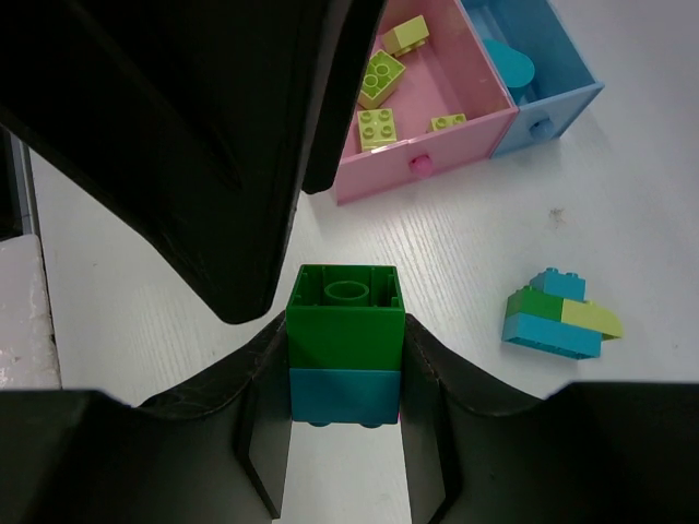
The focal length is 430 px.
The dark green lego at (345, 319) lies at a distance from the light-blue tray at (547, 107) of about 11.9 inches.
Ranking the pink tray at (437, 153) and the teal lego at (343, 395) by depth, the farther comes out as the pink tray.
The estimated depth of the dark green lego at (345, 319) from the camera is 4.5 inches.
